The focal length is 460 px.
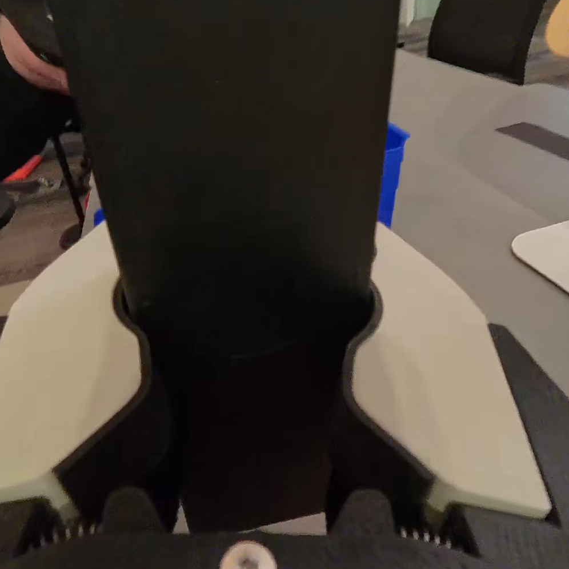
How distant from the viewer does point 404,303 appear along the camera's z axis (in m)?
0.096

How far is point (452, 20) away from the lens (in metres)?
1.370

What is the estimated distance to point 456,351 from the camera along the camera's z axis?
0.086 metres

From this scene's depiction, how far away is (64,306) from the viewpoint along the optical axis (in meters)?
0.088

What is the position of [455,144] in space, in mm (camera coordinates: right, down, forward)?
(227, -193, 633)

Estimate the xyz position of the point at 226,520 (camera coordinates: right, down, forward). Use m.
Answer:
(-0.015, 0.058, 0.117)

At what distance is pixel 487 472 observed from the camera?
0.068 meters

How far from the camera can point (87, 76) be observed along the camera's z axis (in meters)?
0.058

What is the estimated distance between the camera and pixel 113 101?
60mm

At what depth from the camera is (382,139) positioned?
7.2 centimetres

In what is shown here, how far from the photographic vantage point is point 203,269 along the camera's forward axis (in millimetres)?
79
